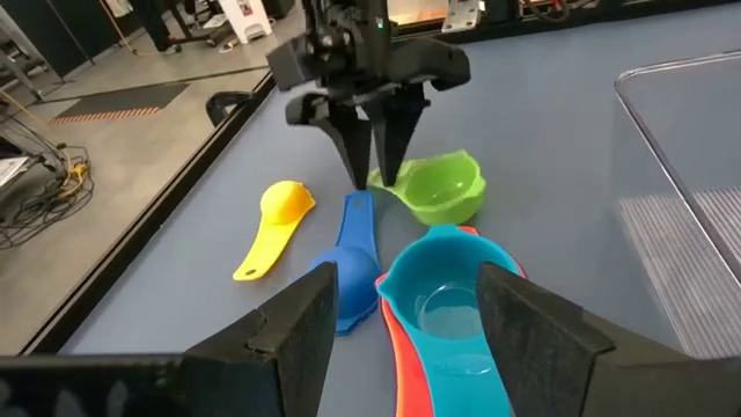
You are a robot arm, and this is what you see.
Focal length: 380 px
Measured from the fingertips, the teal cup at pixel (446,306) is 0.14 m away.
